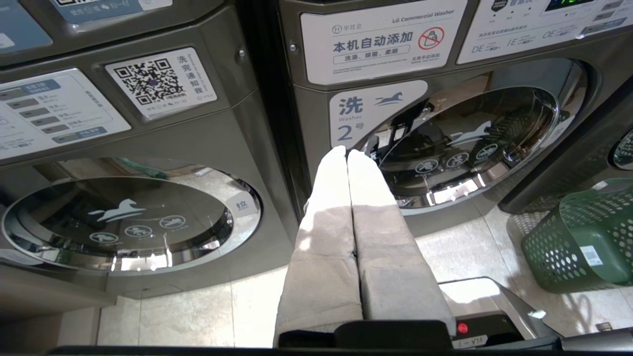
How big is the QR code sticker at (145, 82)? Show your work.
Physical span ≈ 6.0 cm
Edges: (127, 87), (176, 75)
Span in pixels = √((176 - 127)² + (87 - 75)²) = 50 px
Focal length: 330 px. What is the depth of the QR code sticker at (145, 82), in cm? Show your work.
Distance from the camera = focal length · physical span / span in pixels = 330 · 6.0 / 50 = 39.6 cm
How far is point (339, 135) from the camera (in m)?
0.558
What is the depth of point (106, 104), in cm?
38.5
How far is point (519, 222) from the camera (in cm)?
125.2
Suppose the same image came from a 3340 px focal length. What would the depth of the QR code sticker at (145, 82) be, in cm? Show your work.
Distance from the camera = focal length · physical span / span in pixels = 3340 · 6.0 / 50 = 400.8 cm
